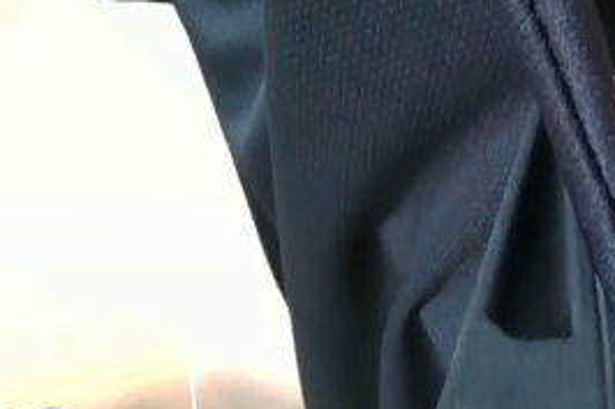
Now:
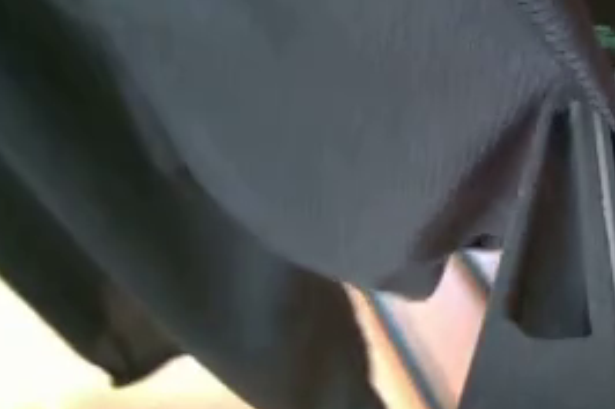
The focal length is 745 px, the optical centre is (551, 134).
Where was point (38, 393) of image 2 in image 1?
[183, 376]
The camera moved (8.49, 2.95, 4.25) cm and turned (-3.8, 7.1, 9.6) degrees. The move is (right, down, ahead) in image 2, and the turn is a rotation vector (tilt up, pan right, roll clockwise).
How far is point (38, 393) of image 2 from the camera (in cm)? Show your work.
In image 1: (183, 376)
Lens distortion: too large to triangulate
Depth ≈ 98.0 cm
